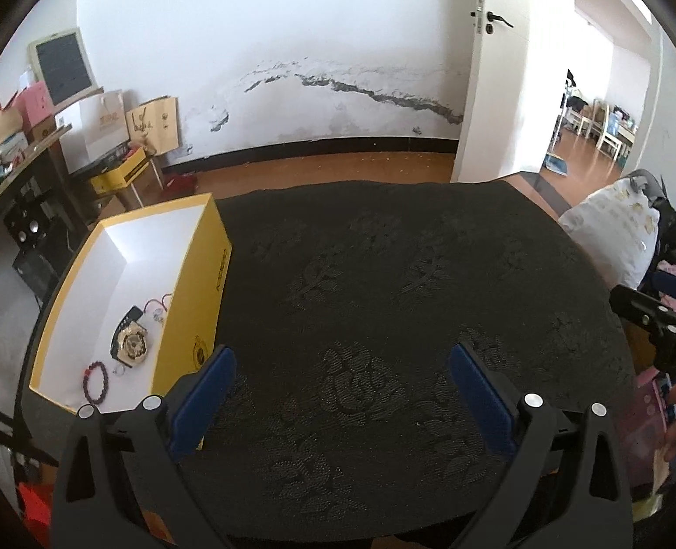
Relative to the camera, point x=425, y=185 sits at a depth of 526 mm.
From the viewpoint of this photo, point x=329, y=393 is 269 mm away.
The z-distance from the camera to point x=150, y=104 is 992 mm.
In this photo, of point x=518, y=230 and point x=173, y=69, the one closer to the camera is point x=518, y=230.
